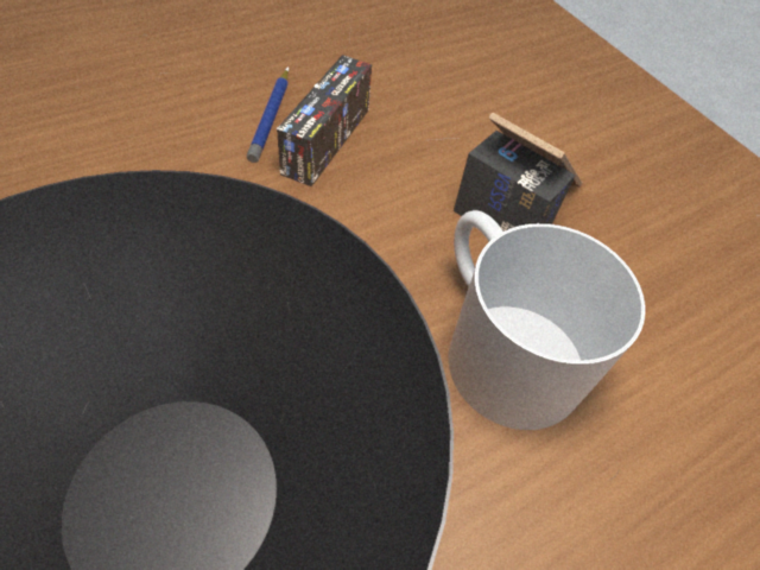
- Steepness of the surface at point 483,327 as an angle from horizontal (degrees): 90 degrees
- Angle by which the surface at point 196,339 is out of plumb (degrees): 41 degrees
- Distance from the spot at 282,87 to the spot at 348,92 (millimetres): 86 mm
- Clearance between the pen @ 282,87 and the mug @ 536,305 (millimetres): 175 mm
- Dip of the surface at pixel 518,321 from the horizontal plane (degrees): 0 degrees
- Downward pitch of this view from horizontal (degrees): 54 degrees
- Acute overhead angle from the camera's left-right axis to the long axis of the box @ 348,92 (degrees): 66 degrees
